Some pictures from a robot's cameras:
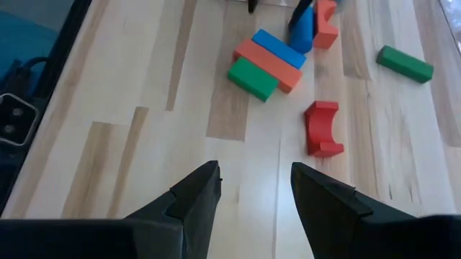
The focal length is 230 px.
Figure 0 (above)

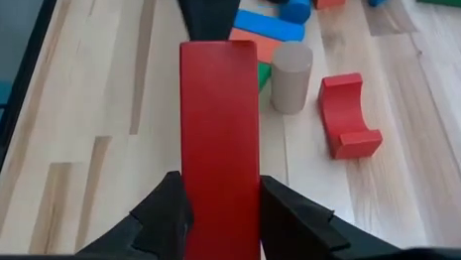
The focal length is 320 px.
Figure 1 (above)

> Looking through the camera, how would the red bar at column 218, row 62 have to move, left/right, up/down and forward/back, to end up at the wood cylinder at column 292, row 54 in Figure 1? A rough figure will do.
7 cm right, then 4 cm up, then 14 cm forward
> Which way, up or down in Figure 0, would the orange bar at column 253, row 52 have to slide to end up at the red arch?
down
